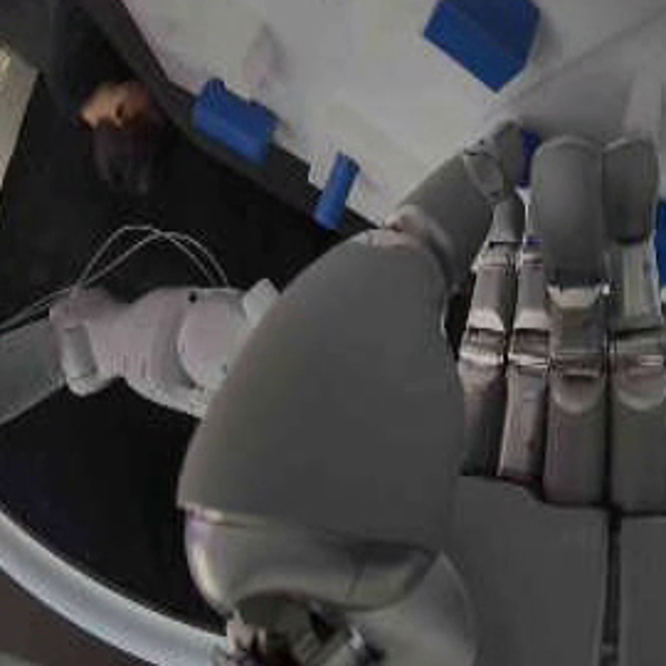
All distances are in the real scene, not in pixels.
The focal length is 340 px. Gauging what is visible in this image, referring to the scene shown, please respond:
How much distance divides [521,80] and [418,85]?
4.6cm

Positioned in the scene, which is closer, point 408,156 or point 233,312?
point 408,156

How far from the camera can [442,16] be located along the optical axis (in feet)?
0.17

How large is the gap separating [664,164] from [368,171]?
16.5 cm

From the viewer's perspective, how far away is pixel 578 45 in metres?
0.05

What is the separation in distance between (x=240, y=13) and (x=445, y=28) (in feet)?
0.38

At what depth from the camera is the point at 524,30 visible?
4.9 cm

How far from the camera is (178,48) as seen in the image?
165 millimetres

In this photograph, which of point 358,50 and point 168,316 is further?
point 168,316

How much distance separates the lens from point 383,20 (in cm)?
8.8

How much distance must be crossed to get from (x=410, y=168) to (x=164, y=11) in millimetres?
161

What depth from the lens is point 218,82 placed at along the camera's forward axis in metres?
0.22

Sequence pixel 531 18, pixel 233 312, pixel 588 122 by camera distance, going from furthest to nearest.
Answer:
pixel 233 312
pixel 588 122
pixel 531 18

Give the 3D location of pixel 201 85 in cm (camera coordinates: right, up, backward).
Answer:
(-12.1, 15.9, -24.6)

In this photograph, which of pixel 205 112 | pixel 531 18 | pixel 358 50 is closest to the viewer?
pixel 531 18

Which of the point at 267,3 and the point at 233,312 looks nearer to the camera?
the point at 267,3

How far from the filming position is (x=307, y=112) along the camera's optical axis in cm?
19.1

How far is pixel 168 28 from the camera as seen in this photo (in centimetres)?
15.4

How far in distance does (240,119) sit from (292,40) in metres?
0.10

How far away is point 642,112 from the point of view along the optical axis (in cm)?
4.7

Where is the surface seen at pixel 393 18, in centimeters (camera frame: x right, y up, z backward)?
(1.5, 7.9, -8.5)

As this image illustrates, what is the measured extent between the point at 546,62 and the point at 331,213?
0.15m

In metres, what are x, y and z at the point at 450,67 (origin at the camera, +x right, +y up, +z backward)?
(0.035, 0.070, -0.090)
